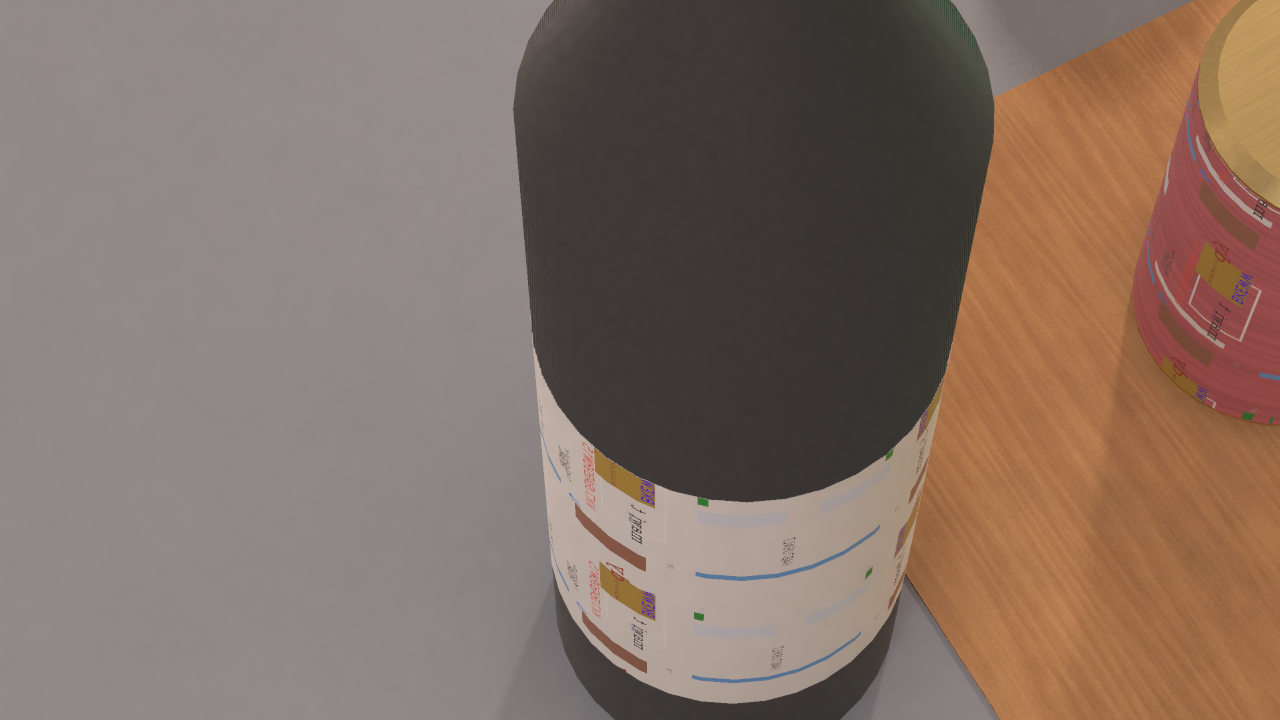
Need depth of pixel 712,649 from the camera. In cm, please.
Roughly 62.2 cm from the viewpoint.
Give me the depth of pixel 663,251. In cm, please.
I'd estimate 47.7 cm.
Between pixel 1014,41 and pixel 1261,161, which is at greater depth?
My answer is pixel 1014,41.
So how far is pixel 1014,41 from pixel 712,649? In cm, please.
approx 24.6 cm
